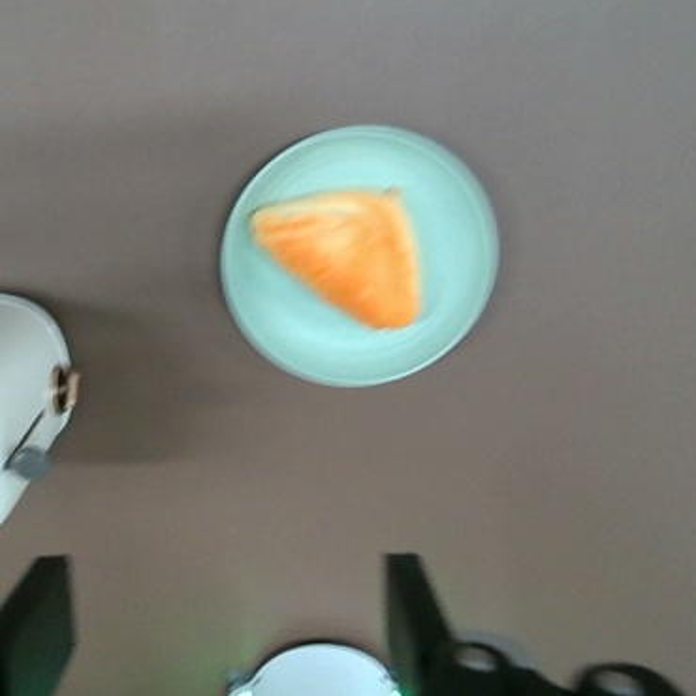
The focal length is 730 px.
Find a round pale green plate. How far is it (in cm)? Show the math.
Location: (311, 339)
Edges: (235, 318), (484, 193)
Apparent span = √((484 − 235)² + (318 − 193)²) = 279 px
Actual span ≈ 20.6 cm
Depth = focal length × actual span ÷ apparent span = 730 × 20.6 ÷ 279 = 53.9 cm
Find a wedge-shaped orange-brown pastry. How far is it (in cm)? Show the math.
Location: (343, 241)
Edges: (277, 259), (416, 259)
Apparent span = 416 − 277 = 139 px
Actual span ≈ 10.3 cm
Depth = focal length × actual span ÷ apparent span = 730 × 10.3 ÷ 139 = 54.1 cm
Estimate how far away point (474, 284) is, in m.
0.549
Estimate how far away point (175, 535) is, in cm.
66.1
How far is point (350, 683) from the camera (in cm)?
67.7
